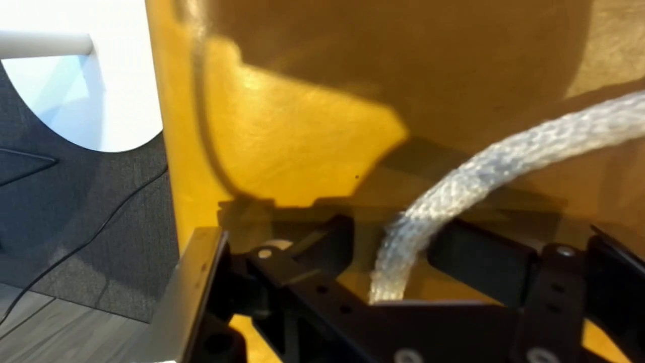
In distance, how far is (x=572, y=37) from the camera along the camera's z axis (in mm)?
114

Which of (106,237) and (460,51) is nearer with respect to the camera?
(460,51)

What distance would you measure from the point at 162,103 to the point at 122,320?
1415mm

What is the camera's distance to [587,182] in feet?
0.420

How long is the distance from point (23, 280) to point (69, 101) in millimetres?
799

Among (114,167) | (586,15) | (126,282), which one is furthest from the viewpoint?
(126,282)

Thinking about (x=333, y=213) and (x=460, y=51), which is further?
(x=333, y=213)

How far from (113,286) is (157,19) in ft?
4.524

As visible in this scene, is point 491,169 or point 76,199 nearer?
point 491,169

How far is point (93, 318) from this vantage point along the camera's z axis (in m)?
1.301

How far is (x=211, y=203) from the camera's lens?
158mm

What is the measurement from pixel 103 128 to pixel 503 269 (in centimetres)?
115.0

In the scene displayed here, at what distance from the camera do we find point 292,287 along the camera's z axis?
0.095 metres

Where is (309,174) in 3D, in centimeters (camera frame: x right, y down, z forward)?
(-0.5, -0.3, 14.7)

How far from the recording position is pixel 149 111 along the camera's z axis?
97.6 cm

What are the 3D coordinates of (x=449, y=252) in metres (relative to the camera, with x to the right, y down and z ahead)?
(0.048, 0.027, 0.138)

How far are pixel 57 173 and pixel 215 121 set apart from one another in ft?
4.227

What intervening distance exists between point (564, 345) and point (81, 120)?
1.235 m

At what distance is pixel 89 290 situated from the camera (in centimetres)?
131.2

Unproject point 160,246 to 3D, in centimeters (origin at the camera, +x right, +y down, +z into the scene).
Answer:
(-50.4, 20.3, 115.6)

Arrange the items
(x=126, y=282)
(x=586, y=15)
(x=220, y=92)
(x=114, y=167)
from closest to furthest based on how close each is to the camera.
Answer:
(x=586, y=15) < (x=220, y=92) < (x=114, y=167) < (x=126, y=282)

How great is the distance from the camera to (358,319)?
0.081 meters

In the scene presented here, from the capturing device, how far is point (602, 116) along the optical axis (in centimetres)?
11.4
